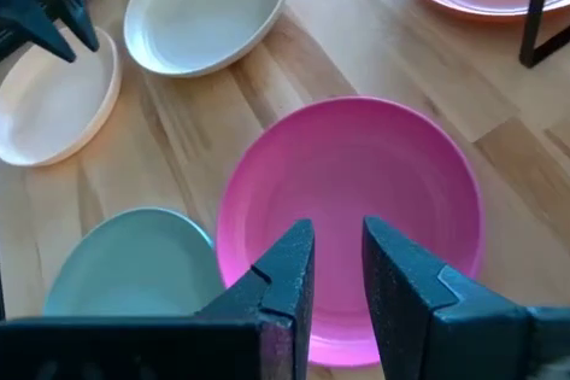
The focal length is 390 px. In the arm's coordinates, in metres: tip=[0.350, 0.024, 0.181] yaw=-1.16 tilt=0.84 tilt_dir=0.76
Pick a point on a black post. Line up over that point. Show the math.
Black post: pixel (538, 3)
Where the gripper would land: (413, 297)
Error right in the picture ≈ 0.104 m
Error up in the picture ≈ 0.169 m
Picture right, in the arm's axes = (cos(yaw), sin(yaw)) = (cos(-1.16), sin(-1.16)) = (0.399, -0.917)
Picture up, in the arm's axes = (-sin(yaw), cos(yaw)) = (0.917, 0.399)
Move = error right × picture right + error up × picture up = 0.104 × (0.399, -0.917) + 0.169 × (0.917, 0.399) = (0.196, -0.028) m
Target = tip + move = (0.350, 0.024) + (0.196, -0.028) = (0.546, -0.004) m
Distance to move = √(0.196² + (-0.028)²) = 0.198 m
Lined up already (within 0.02 m)? 0.198 ≥ 0.02, so no
